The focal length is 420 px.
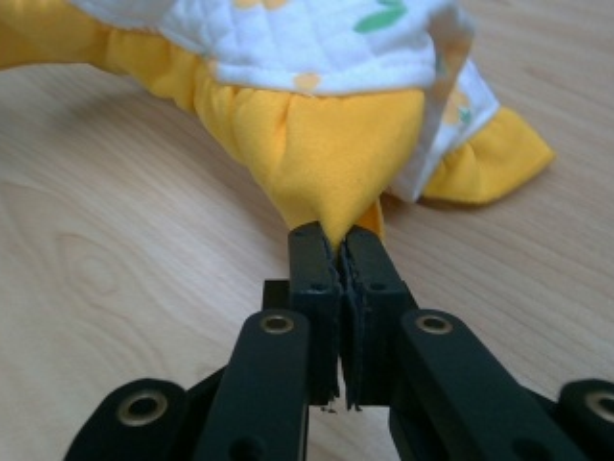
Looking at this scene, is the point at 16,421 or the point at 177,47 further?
the point at 177,47

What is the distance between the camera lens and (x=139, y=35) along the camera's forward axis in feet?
0.599

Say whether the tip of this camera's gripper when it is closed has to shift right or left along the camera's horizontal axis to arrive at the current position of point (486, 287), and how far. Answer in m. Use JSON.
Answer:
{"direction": "right", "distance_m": 0.063}

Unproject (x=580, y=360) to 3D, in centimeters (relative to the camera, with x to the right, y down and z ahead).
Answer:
(9.2, 4.4, 14.3)

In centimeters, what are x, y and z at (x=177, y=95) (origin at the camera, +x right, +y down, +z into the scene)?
(-6.2, -6.5, 19.8)

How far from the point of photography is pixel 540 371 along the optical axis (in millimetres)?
142

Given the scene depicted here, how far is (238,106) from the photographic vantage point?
136 mm

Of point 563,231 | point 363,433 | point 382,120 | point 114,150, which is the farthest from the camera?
point 114,150

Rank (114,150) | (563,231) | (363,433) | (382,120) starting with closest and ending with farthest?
(382,120) → (363,433) → (563,231) → (114,150)

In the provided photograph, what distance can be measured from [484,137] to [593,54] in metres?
0.106

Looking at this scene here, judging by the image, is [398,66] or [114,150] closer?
[398,66]

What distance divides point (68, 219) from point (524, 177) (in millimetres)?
206

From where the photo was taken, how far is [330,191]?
0.108 m

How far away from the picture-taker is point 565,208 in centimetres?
17.6

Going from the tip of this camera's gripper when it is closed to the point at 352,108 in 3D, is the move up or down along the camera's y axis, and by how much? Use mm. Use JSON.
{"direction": "up", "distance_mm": 41}

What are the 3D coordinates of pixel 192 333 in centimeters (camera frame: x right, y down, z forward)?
(-4.4, 3.9, 15.8)

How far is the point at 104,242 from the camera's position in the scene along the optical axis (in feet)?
0.603

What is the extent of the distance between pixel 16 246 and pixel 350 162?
0.543ft

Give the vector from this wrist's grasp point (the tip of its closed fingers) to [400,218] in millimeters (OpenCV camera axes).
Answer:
(35, -12, 67)

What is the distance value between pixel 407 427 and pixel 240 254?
117mm

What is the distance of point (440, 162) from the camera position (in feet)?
0.576

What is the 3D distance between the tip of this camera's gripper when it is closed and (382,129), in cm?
3.7

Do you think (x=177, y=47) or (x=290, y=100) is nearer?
(x=290, y=100)

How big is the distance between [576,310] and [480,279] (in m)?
0.033

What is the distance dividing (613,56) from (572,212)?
112mm

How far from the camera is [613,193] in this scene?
179 millimetres

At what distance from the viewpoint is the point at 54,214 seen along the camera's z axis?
195 mm
